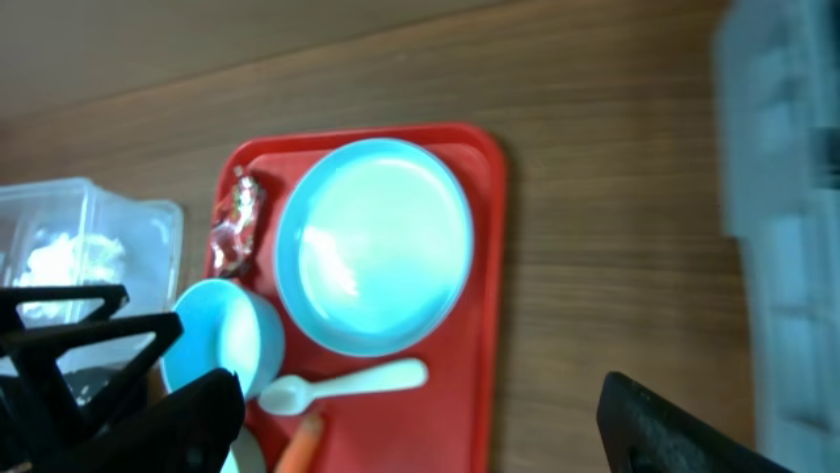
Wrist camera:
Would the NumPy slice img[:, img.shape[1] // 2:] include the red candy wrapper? No
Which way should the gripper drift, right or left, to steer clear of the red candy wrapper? Right
